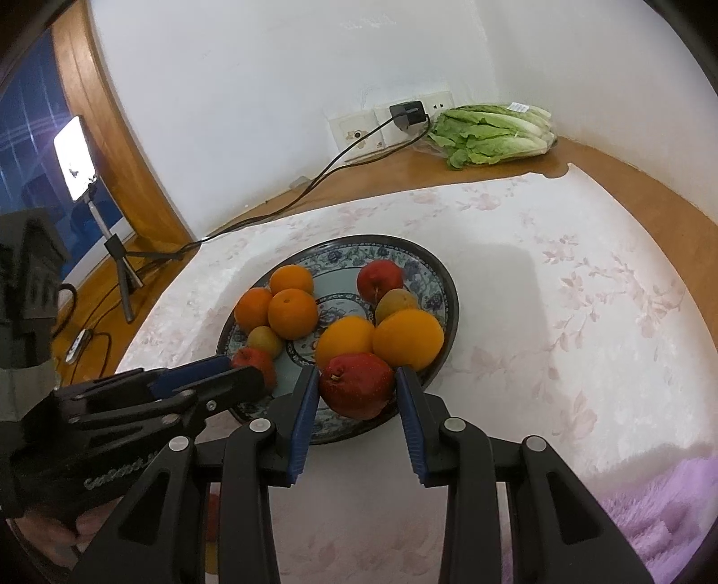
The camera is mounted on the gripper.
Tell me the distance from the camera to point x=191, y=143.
Around 363 mm.
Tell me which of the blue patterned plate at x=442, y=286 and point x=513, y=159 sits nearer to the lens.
The blue patterned plate at x=442, y=286.
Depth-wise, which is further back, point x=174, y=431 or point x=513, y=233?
Point x=513, y=233.
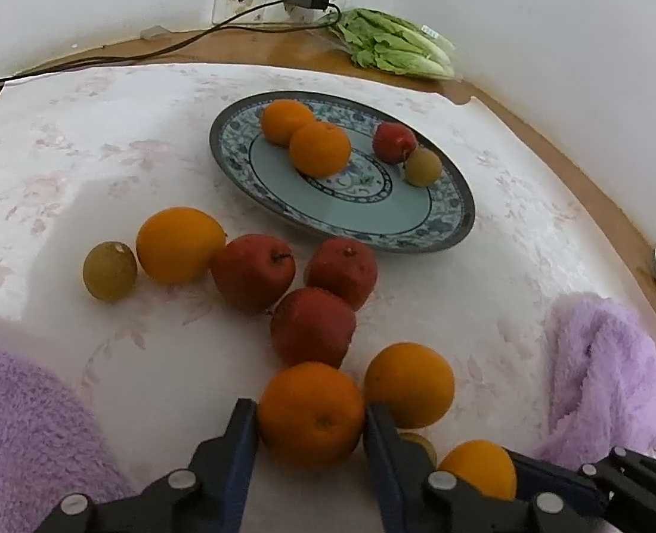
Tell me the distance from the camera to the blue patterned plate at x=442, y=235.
Around 207 mm.
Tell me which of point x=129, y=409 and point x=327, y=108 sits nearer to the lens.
Point x=129, y=409.
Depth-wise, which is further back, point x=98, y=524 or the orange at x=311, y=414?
The orange at x=311, y=414.
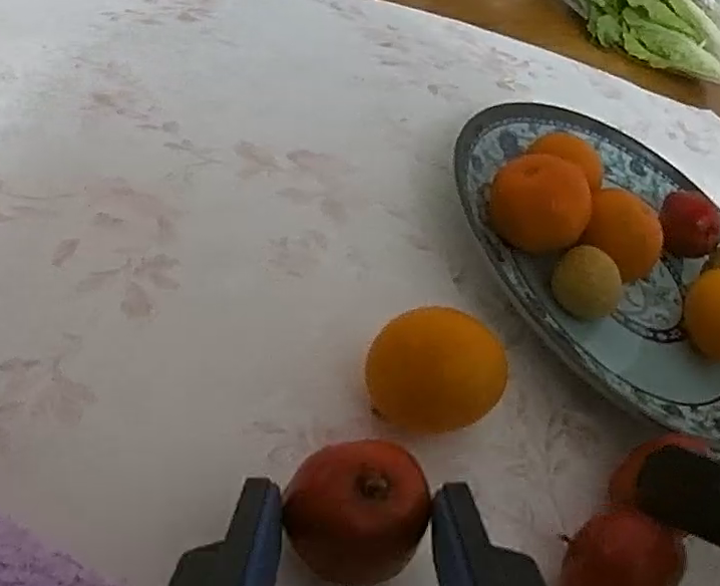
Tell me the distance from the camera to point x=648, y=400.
Around 185 mm.
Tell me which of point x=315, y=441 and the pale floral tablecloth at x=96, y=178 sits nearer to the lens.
Point x=315, y=441.
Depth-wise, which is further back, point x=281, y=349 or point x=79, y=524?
Point x=281, y=349.
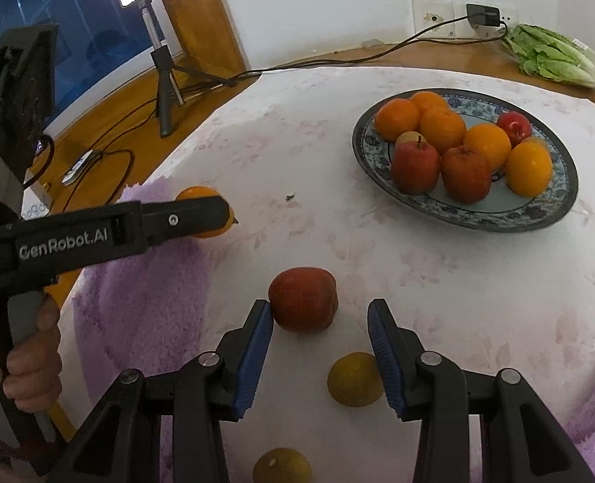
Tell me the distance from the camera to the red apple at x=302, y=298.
Around 109 mm.
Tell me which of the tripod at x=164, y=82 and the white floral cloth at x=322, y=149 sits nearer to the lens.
The white floral cloth.
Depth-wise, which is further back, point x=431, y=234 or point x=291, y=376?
Point x=431, y=234.
